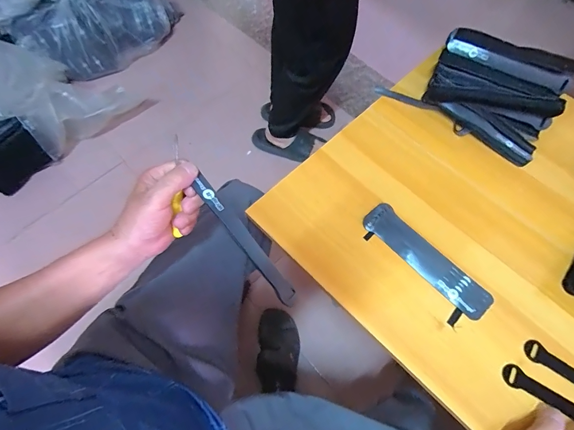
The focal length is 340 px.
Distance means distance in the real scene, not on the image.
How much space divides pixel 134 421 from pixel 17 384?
0.107 m

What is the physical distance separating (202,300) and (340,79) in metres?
1.033

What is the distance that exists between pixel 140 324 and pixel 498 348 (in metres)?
0.496

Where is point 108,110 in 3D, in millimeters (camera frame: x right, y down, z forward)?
(-576, -339, 1095)

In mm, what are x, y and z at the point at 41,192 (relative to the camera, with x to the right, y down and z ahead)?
(-794, -74, 1094)

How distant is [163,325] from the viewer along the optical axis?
0.508m

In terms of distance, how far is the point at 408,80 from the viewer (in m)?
0.639

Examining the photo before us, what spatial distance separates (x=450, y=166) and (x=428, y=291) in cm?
23.4

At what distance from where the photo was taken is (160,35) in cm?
129.5

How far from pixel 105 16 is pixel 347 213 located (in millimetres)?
1172

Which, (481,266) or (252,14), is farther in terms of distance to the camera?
(252,14)

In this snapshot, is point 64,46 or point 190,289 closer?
point 190,289

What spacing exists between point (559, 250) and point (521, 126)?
8.23 inches

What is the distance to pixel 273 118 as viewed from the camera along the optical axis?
3.359ft

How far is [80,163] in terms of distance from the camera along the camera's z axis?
1.109m

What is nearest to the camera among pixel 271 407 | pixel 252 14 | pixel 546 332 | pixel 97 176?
pixel 546 332

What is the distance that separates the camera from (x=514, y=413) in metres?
0.413

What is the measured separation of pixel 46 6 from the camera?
43.00 inches

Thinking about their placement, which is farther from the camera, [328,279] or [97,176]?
[97,176]

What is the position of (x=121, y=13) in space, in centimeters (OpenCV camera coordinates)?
(-60.4, -73.3, 123.5)

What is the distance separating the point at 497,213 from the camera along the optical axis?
1.866 feet

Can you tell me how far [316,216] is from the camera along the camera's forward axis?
1.688ft

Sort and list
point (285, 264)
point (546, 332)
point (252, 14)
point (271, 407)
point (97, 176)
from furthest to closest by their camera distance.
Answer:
point (252, 14), point (97, 176), point (285, 264), point (271, 407), point (546, 332)
